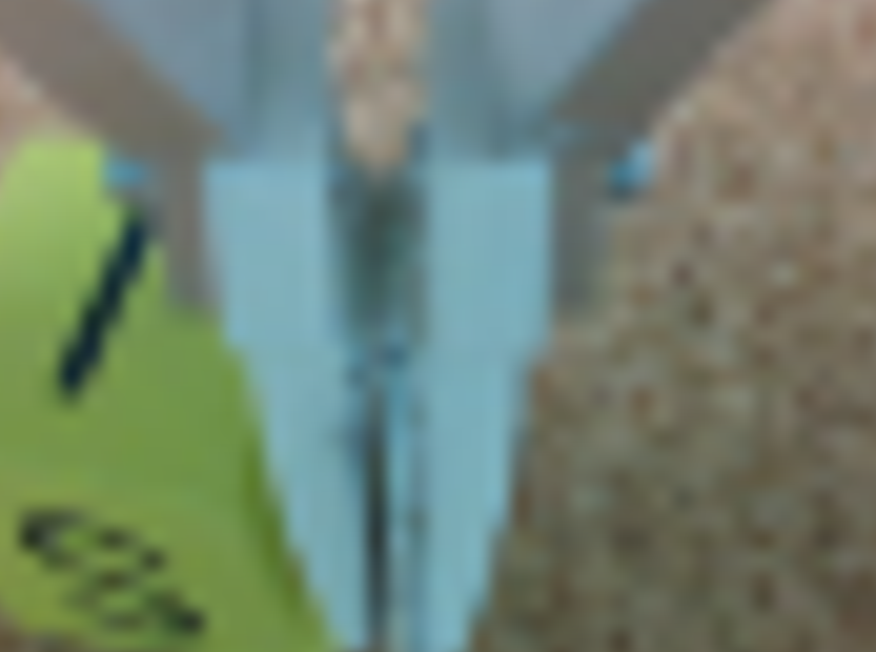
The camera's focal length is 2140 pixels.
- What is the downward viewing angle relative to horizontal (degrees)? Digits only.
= 57
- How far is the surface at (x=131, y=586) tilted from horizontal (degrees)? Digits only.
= 87
